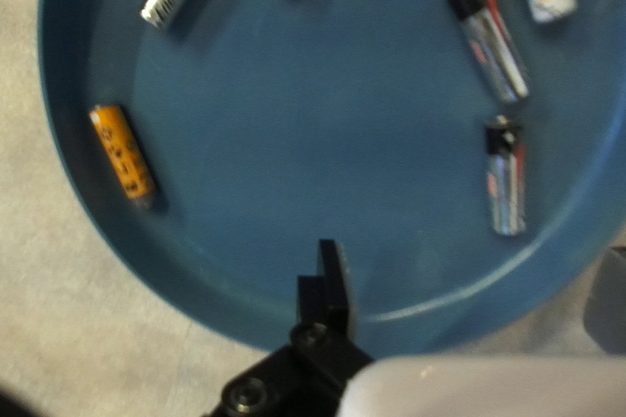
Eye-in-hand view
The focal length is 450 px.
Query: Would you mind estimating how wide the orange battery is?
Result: 14 mm
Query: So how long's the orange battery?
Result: 52 mm
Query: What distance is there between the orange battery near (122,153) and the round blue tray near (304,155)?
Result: 84 mm
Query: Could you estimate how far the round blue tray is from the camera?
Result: 213 mm
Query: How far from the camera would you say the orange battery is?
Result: 208 mm
